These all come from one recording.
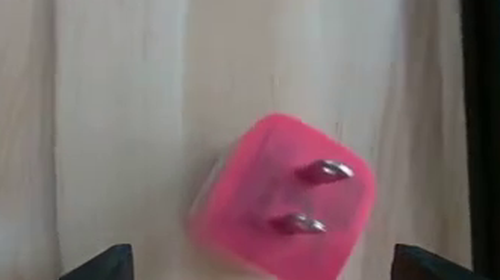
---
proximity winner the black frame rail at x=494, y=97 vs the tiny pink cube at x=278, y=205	The tiny pink cube
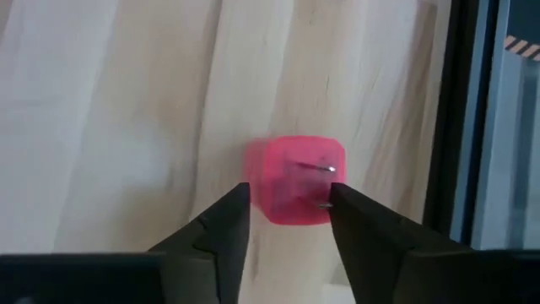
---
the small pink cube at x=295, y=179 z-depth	10.3 cm
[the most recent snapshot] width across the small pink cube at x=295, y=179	3.4 cm
